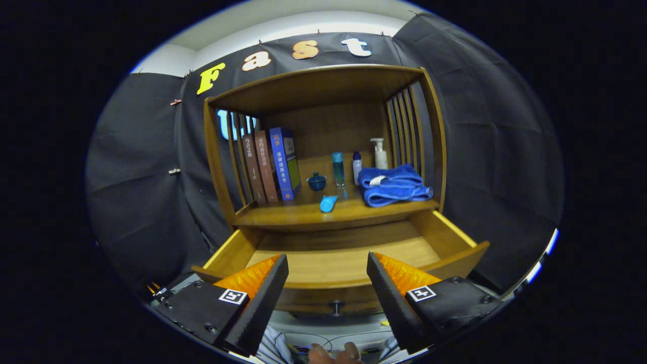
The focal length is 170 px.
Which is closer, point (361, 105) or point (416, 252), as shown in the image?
point (416, 252)

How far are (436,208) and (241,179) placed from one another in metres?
0.52

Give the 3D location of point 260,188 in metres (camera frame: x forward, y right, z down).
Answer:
(0.488, -0.212, 0.001)

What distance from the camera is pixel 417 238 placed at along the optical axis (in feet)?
1.24

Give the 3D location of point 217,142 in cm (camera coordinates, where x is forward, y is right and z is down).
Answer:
(32.2, -26.9, -12.9)

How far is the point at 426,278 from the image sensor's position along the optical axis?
7.8 centimetres

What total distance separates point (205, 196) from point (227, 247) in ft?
3.14

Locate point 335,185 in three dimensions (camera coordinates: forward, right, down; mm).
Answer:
(613, 28, -12)

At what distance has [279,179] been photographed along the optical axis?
0.50 m

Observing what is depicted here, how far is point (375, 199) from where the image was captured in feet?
1.25

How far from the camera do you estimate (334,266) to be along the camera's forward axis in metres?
0.34

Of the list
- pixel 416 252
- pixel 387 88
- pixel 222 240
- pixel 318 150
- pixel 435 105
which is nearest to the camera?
pixel 435 105

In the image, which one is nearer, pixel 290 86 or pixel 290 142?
pixel 290 86

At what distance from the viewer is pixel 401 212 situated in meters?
0.34

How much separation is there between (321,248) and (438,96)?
3.750ft

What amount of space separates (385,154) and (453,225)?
0.37m

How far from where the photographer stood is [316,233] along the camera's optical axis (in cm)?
48.2

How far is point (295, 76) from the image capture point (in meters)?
0.28

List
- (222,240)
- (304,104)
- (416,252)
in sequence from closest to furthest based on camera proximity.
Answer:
(416,252) < (304,104) < (222,240)

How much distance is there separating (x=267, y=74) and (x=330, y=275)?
1214mm

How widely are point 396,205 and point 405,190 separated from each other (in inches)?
1.84

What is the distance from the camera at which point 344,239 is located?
0.43 metres

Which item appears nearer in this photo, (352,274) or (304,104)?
(352,274)
